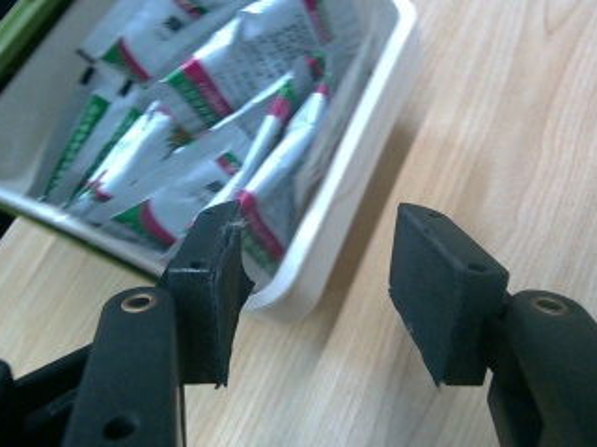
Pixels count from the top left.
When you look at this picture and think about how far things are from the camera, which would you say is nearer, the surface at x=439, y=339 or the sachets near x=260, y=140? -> The surface at x=439, y=339
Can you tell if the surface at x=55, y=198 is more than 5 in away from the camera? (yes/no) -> Yes
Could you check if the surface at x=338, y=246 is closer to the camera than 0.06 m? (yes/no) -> No
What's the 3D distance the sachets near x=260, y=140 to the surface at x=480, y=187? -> 90 mm
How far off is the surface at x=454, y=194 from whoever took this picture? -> 168 mm
